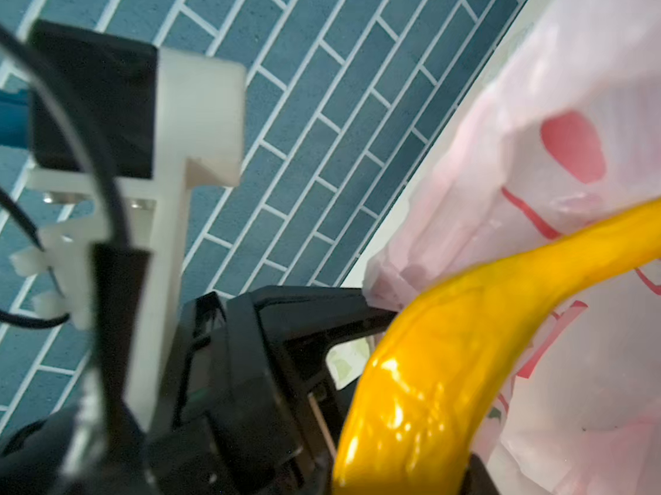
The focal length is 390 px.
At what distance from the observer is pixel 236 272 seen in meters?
0.549

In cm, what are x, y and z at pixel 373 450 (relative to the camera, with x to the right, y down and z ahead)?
(0.9, 3.8, 7.8)

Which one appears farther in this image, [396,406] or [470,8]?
[470,8]

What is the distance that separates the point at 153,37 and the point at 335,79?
19.0 cm

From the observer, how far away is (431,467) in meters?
0.075

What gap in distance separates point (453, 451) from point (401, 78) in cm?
51.0

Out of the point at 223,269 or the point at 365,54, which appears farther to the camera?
the point at 223,269

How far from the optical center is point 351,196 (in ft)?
1.843

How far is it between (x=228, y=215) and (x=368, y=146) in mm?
200

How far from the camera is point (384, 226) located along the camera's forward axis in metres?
0.538

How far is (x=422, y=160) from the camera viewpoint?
57.7cm

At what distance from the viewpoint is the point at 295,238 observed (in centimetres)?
55.9

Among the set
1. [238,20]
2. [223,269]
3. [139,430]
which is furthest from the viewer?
[223,269]

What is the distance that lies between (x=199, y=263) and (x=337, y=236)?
0.185 metres

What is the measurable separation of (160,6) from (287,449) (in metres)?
0.432

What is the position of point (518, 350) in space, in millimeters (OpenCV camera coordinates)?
(40, 20, 78)

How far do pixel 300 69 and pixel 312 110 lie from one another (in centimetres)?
4.5

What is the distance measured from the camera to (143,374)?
0.362 feet

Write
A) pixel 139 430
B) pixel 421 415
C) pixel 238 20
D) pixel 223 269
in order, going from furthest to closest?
pixel 223 269 → pixel 238 20 → pixel 139 430 → pixel 421 415

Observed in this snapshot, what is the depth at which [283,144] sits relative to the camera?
19.69 inches

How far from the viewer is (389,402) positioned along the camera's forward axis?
0.079 metres

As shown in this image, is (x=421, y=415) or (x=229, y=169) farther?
(x=229, y=169)

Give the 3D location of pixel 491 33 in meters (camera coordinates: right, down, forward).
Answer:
(0.228, -0.283, 0.528)
